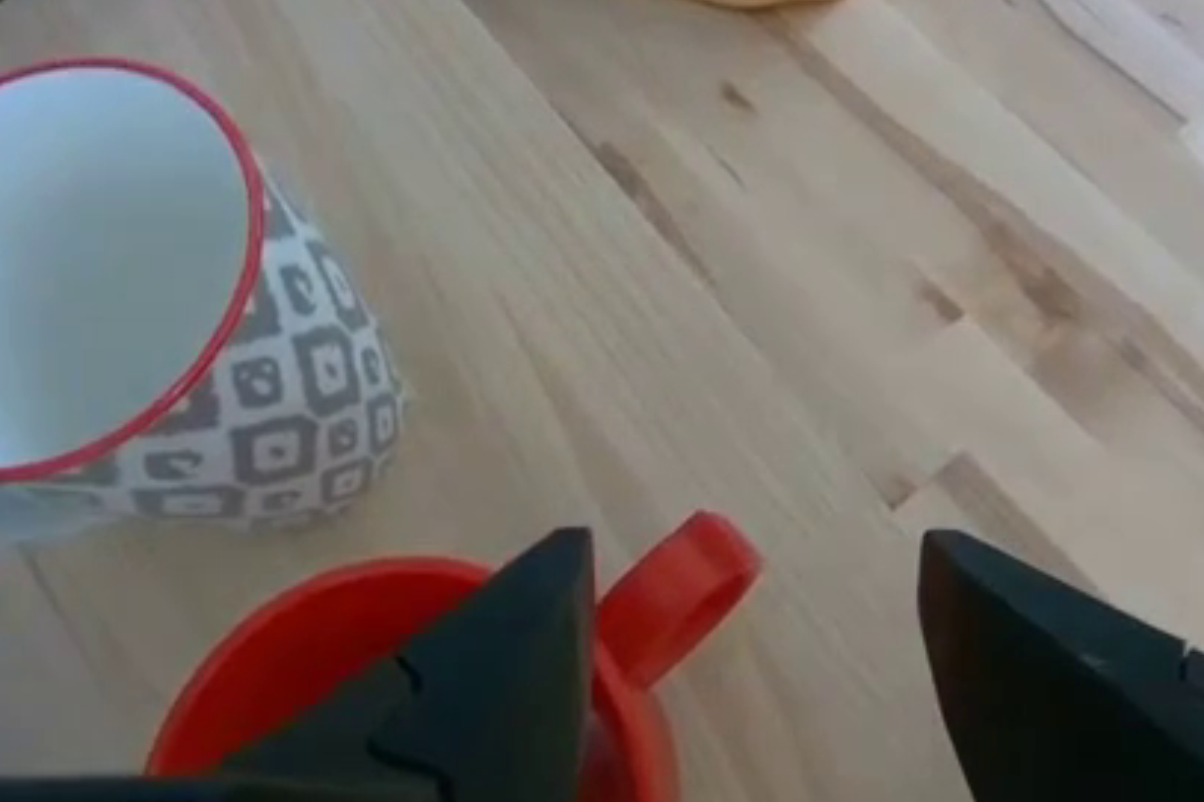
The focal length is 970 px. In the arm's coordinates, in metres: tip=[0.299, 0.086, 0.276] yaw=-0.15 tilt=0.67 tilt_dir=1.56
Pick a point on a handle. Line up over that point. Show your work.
Handle: at (684, 584)
Spot straight below the gripper: (797, 645)
Gap right in the image ≈ -0.019 m
Gap up in the image ≈ 0.006 m
Image right, in the arm's axes = (cos(yaw), sin(yaw)) = (cos(-0.15), sin(-0.15)) = (0.989, -0.149)
Image up, in the arm's axes = (-sin(yaw), cos(yaw)) = (0.149, 0.989)
Move = gap right × image right + gap up × image up = -0.019 × (0.989, -0.149) + 0.006 × (0.149, 0.989) = (-0.018, 0.009) m
New position = tip + move = (0.299, 0.086) + (-0.018, 0.009) = (0.281, 0.095) m
Length of the move = √((-0.018)² + 0.009²) = 0.02012 m
Lined up already (within 0.02 m)? 0.02012 ≥ 0.02, so no
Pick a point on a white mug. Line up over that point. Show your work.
White mug: at (93, 324)
Spot straight below the gripper: (797, 645)
Gap right in the image ≈ -0.131 m
Gap up in the image ≈ 0.054 m
Image right, in the arm's axes = (cos(yaw), sin(yaw)) = (cos(-0.15), sin(-0.15)) = (0.989, -0.149)
Image up, in the arm's axes = (-sin(yaw), cos(yaw)) = (0.149, 0.989)
Move = gap right × image right + gap up × image up = -0.131 × (0.989, -0.149) + 0.054 × (0.149, 0.989) = (-0.122, 0.073) m
New position = tip + move = (0.299, 0.086) + (-0.122, 0.073) = (0.177, 0.159) m
Length of the move = √((-0.122)² + 0.073²) = 0.142 m
Lined up already (within 0.02 m)? 0.142 ≥ 0.02, so no
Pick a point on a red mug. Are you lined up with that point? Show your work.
Red mug: at (344, 619)
Spot straight below the gripper: (797, 645)
Gap right in the image ≈ -0.081 m
Gap up in the image ≈ 0.000 m
Image right, in the arm's axes = (cos(yaw), sin(yaw)) = (cos(-0.15), sin(-0.15)) = (0.989, -0.149)
Image up, in the arm's axes = (-sin(yaw), cos(yaw)) = (0.149, 0.989)
Move = gap right × image right + gap up × image up = -0.081 × (0.989, -0.149) + 0.000 × (0.149, 0.989) = (-0.080, 0.012) m
New position = tip + move = (0.299, 0.086) + (-0.080, 0.012) = (0.219, 0.098) m
Length of the move = √((-0.080)² + 0.012²) = 0.081 m
Lined up (within 0.02 m)? 0.081 ≥ 0.02, so no
